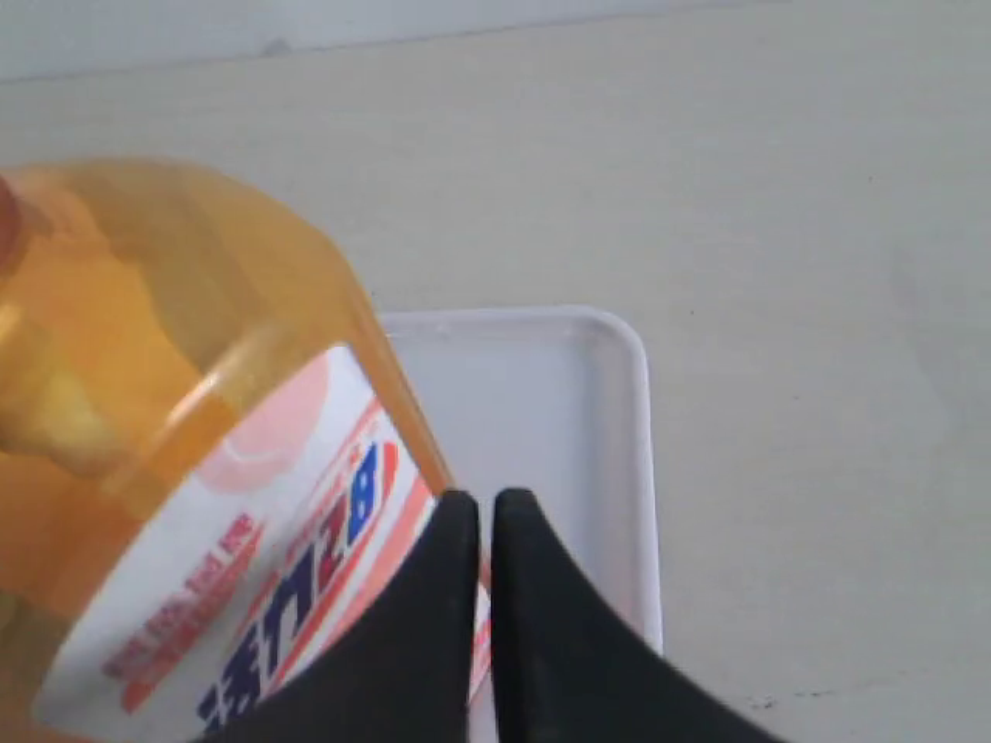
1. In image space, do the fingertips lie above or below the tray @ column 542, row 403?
below
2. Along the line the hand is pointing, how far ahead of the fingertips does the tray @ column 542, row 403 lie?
198 mm
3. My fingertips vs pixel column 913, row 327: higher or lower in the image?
lower
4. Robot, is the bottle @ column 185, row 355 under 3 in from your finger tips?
yes
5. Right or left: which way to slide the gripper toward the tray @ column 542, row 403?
right
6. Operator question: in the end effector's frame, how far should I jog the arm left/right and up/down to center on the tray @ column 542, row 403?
25 mm right and 69 mm down
